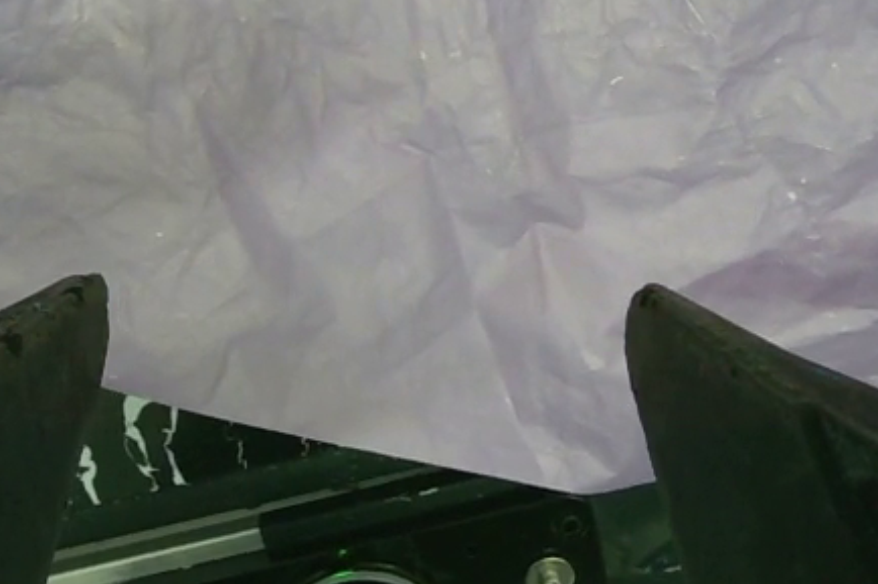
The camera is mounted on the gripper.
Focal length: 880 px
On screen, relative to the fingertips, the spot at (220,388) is lower.
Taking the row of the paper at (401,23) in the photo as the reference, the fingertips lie below it.
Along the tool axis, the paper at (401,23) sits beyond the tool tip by 13.1 cm.
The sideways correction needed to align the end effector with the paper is 1.0 cm to the right.
